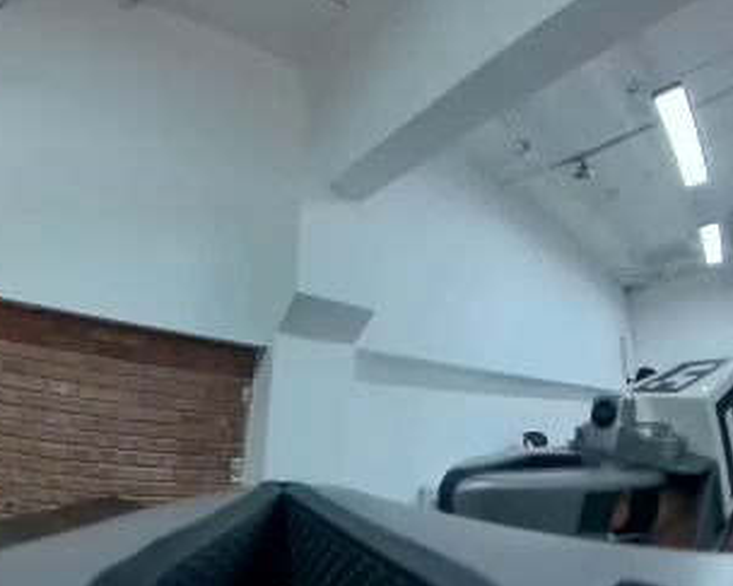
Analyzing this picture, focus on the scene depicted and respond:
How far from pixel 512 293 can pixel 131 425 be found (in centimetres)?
257.5

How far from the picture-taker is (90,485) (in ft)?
3.18

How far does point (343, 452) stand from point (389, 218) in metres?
1.25

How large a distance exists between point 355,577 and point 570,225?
158.40 inches

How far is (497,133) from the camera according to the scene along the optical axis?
2445 mm

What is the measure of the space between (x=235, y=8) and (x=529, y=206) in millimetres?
2786

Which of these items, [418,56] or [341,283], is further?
[341,283]

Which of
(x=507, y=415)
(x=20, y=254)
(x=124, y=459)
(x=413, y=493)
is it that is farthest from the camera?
(x=507, y=415)

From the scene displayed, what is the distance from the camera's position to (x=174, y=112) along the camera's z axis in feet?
4.45

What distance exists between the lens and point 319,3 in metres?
1.58

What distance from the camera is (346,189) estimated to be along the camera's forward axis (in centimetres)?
158.9

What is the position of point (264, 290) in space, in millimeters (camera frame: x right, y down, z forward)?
(-422, -11, 1468)

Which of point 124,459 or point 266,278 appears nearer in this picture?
point 124,459

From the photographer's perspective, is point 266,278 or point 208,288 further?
point 266,278

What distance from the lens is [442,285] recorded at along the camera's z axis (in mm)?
2226

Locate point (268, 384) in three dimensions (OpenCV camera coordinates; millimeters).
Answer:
(-375, 365, 1368)

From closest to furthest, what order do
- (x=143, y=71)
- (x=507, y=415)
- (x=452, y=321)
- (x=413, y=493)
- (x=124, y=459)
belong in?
(x=124, y=459) < (x=143, y=71) < (x=413, y=493) < (x=452, y=321) < (x=507, y=415)

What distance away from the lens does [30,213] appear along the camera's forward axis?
91.0 cm

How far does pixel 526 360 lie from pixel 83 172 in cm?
294.3

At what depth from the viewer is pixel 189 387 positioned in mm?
1303

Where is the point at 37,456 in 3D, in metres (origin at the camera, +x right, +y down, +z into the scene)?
(-1.118, 0.593, 0.868)

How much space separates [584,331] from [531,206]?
1359mm

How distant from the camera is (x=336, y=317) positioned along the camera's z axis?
1.50 meters
